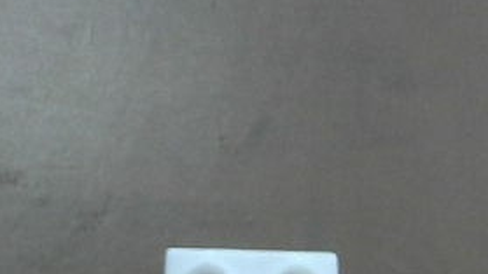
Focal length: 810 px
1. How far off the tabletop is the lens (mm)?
The lens's height over the tabletop is 167 mm.
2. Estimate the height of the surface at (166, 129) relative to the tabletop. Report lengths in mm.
The surface at (166, 129) is 0 mm above the tabletop.
